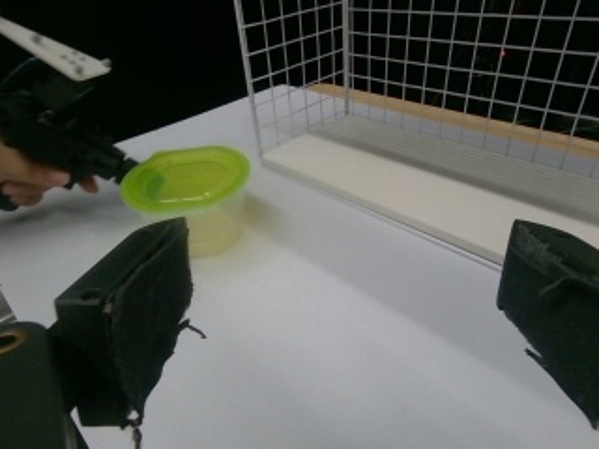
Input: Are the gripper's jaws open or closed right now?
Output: They are open.
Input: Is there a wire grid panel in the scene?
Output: Yes, there is.
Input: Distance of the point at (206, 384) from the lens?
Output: roughly 244 millimeters
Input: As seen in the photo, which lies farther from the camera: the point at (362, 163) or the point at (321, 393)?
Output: the point at (362, 163)
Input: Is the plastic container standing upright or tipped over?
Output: The plastic container is standing upright on the white surface.
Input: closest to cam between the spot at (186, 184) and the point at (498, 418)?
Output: the point at (498, 418)
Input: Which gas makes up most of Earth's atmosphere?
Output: Nitrogen.
